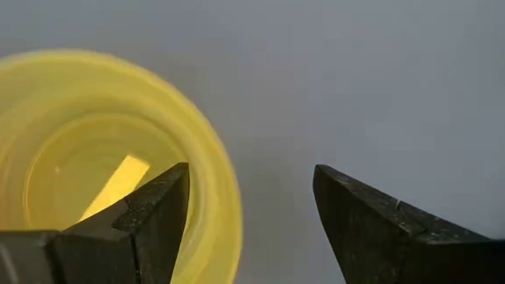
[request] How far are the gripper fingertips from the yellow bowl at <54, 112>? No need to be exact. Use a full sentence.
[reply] The yellow bowl at <54, 112> sits 10cm from the gripper's fingertips.
